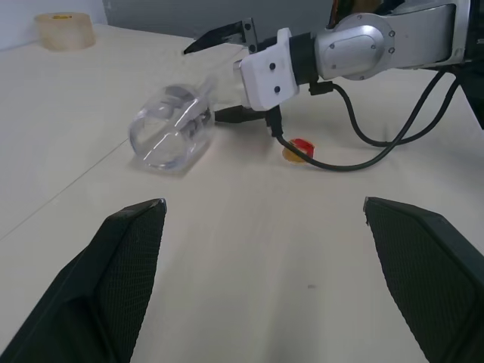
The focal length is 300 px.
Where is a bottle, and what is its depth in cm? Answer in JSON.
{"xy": [189, 119], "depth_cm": 30.4}
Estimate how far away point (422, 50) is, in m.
0.25
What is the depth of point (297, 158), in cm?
32.6
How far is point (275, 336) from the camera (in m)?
0.18
